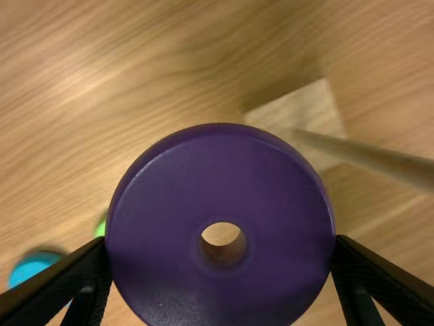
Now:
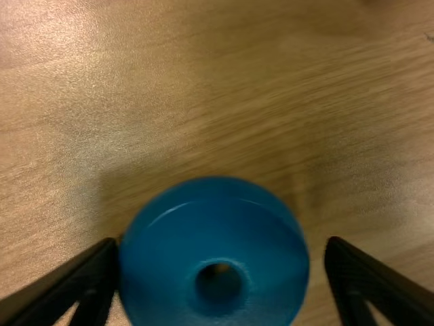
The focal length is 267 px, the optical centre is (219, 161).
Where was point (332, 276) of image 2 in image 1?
on the gripper
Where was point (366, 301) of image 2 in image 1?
on the gripper
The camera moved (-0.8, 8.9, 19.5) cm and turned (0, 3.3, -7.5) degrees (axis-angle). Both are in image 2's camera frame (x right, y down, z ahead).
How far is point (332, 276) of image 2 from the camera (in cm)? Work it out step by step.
Same point in image 1: it moves with the camera, so can't triangulate
Depth ~ 7.7 cm
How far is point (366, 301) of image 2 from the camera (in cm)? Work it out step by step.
Same point in image 1: it moves with the camera, so can't triangulate
Depth ~ 6.3 cm
